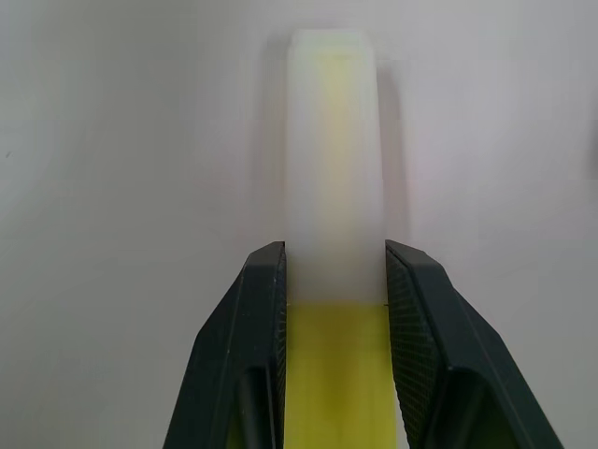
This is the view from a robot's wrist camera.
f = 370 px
> In terms of depth, which comes first from the camera: pixel (379, 339) or pixel (250, 204)?
pixel (379, 339)
> If you measured straight from pixel (462, 157) to pixel (250, 204) with a ruler, what would you get?
6.6 cm
> Of pixel (462, 157) and pixel (342, 270), which has the smaller depth?
pixel (342, 270)
> Work out how far pixel (239, 284) is from the camera's viewpoint.
7.1 cm
> how far away is pixel (342, 270) from pixel (403, 288)
1.6 cm
> How much distance separates the camera from pixel (403, 288)?
7.3 cm
